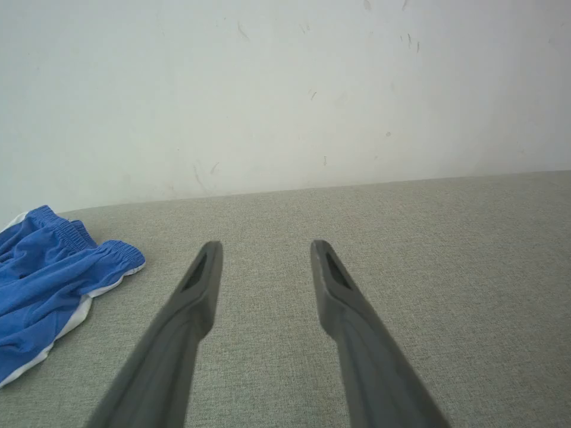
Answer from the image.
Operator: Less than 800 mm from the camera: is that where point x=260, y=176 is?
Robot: yes
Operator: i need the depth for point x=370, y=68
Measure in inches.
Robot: 20.2 in
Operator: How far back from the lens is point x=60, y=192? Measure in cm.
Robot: 58.9 cm
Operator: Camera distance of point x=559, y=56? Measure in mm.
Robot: 530 mm
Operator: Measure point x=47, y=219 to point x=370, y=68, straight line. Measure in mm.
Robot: 534 mm
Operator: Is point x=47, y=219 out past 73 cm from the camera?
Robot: no
